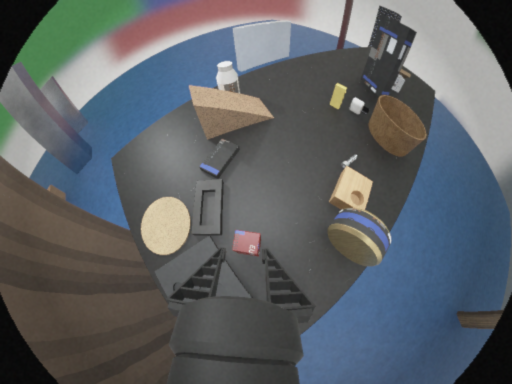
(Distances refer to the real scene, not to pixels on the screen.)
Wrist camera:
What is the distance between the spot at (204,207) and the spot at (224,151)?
About 4 inches.
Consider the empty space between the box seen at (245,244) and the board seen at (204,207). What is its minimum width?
About 1 inch.
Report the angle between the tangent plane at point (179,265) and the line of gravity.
About 90 degrees.
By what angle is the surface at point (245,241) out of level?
About 0 degrees.
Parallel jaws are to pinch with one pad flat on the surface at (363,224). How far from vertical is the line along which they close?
About 25 degrees.
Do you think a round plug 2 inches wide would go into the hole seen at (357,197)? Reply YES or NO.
NO.
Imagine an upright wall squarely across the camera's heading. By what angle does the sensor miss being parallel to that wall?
About 66 degrees.
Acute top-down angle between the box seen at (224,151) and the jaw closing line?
About 61 degrees.
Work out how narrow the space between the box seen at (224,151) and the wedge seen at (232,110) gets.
About 1 inch.
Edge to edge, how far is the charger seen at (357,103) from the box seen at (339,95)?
About 1 inch.
